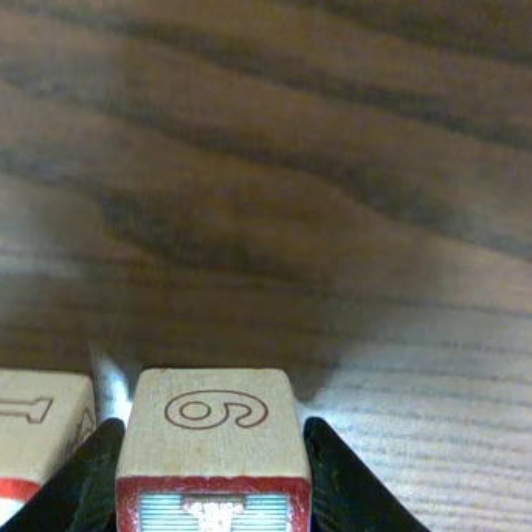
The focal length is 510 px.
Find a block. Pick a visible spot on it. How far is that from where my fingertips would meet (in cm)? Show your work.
Where the fingertips would meet: at (199, 449), depth ≈ 9.5 cm
Block: at (213, 480), depth ≈ 7.2 cm
Ahead = object depth − fingertip depth = 7.2 − 9.5 = -2.3 cm
Right of the fingertips ≈ 0.2 cm
Down from the fingertips ≈ -0.4 cm
Straight-line distance = √(ahead² + right² + down²) = √((-2.3)² + 0.2² + (-0.4)²) = 2.3 cm
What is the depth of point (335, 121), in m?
0.085
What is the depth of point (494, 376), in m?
0.101
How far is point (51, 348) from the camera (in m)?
0.102
